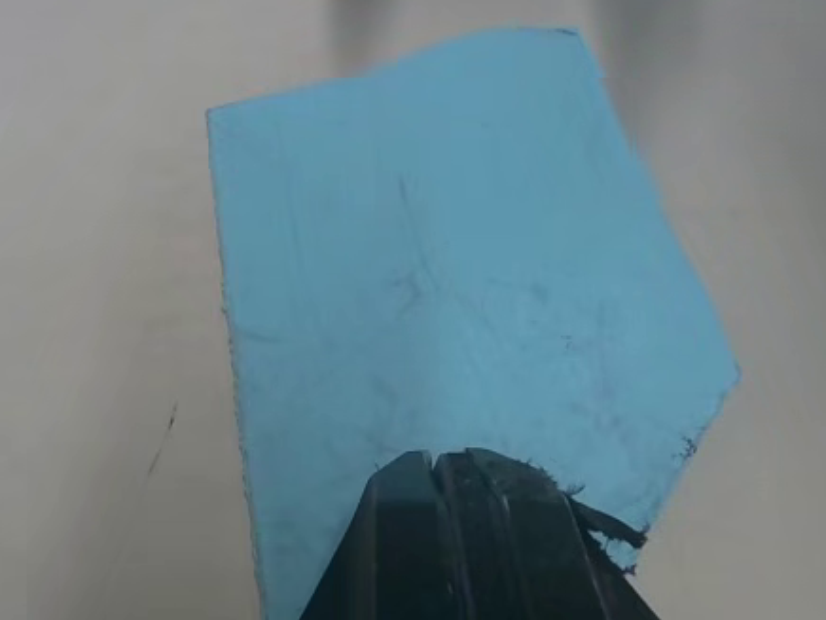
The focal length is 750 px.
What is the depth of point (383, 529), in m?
0.069
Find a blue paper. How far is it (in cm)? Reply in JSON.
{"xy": [459, 273], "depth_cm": 11.2}
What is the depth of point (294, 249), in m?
0.113
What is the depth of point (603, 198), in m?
0.120
